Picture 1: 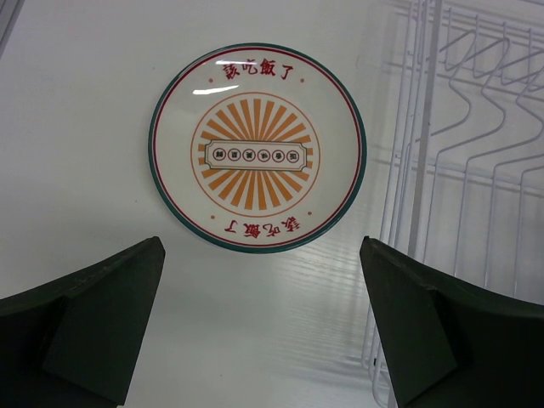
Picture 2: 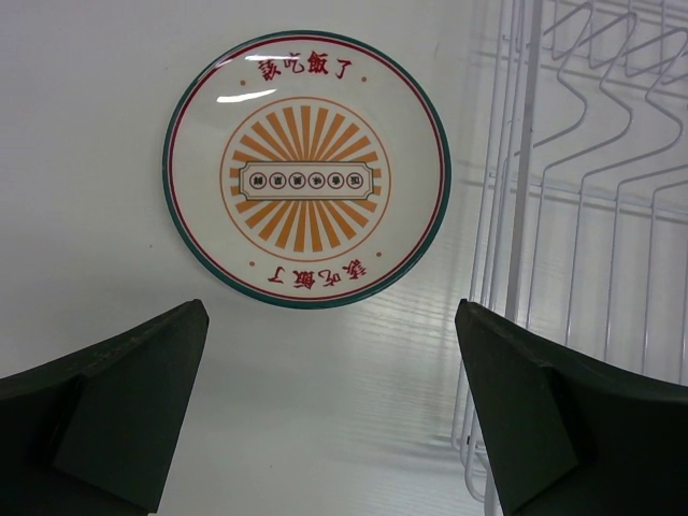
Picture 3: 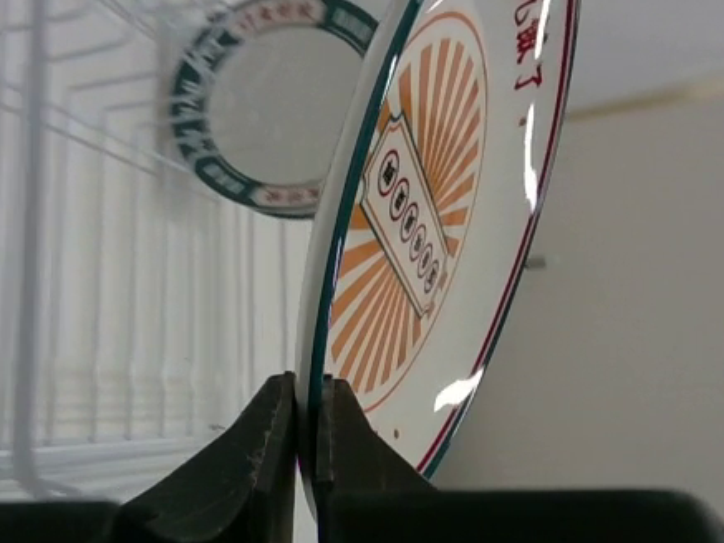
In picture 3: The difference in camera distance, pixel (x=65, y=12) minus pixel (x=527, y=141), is 6.4 in.
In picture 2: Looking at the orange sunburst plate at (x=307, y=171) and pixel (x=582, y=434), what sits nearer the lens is pixel (x=582, y=434).
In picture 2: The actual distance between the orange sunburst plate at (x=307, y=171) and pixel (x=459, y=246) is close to 5.0 in.
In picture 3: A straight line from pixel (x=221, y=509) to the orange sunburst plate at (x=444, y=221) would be 6.5 in long.
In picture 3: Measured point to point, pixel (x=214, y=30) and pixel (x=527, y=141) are 13.4 in apart.
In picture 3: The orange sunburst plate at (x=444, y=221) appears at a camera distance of 8.8 in.
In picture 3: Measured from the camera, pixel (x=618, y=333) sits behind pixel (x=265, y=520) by 37.5 in.
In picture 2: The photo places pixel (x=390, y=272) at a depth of 11.5 in.
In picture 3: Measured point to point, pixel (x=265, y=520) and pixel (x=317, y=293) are 2.4 in apart.
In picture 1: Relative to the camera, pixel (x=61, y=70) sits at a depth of 12.5 in.
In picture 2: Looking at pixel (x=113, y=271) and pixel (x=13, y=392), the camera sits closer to pixel (x=13, y=392).
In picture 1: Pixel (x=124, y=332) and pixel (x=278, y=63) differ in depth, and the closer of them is pixel (x=124, y=332).
